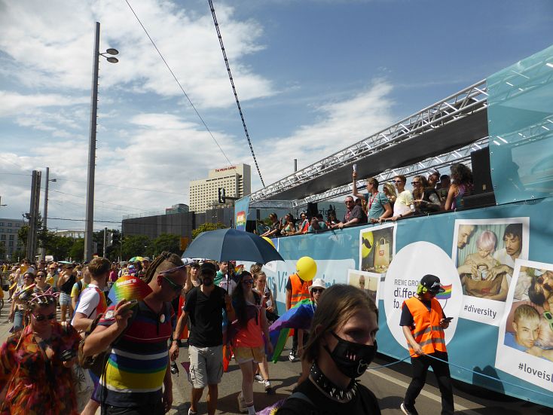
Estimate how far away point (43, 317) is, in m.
2.505
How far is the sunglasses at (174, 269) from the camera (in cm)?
205.0
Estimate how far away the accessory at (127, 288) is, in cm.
203.0
